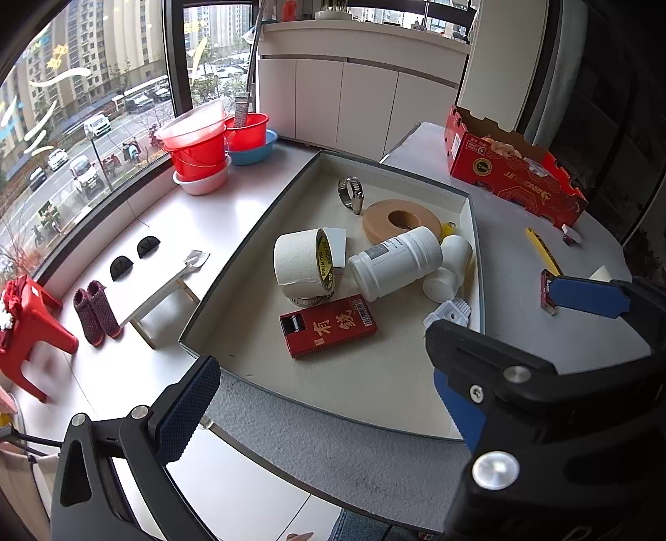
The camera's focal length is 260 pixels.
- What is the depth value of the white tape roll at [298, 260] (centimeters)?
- 16.5 centimeters
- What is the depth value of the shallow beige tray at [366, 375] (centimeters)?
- 17.9 centimeters
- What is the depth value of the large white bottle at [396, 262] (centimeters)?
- 18.4 centimeters
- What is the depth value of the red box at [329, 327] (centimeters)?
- 18.6 centimeters
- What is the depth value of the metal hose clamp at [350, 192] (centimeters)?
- 26.6 centimeters
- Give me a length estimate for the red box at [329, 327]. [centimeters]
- 6.7 centimeters
